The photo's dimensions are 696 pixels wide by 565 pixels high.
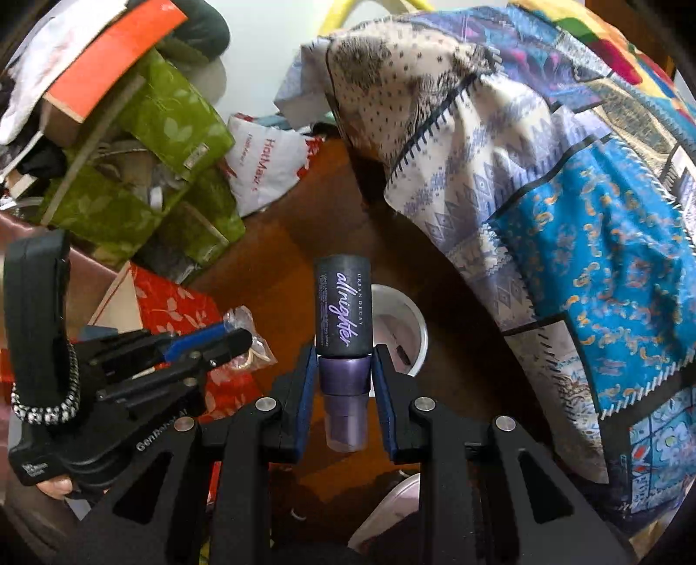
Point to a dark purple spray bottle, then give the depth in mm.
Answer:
(343,304), 110 mm

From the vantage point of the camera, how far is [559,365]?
0.624 feet

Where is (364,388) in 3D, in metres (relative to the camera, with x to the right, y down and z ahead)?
(0.011, 0.043, 0.108)

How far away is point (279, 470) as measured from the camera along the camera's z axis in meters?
0.565

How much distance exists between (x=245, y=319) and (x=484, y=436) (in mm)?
168

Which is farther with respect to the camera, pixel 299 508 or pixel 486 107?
pixel 299 508

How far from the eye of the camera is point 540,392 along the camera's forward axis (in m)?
0.234

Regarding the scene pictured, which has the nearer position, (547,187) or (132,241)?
(547,187)

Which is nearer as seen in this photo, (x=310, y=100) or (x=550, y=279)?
(x=550, y=279)

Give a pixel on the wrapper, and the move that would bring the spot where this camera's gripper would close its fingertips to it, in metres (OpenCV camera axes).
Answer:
[257, 343], offset (-0.061, 0.004, 0.058)

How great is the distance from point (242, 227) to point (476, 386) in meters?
0.789

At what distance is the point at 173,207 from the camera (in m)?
0.503

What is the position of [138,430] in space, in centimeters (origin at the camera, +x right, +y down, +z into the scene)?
(-7.6, 5.4, 7.0)

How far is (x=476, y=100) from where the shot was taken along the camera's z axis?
17.4cm

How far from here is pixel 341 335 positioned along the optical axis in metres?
0.107

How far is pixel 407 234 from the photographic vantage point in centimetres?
66.1

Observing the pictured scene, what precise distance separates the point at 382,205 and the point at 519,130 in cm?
54.8

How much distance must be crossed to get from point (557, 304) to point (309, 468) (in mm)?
627

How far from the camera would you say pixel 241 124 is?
2.048ft
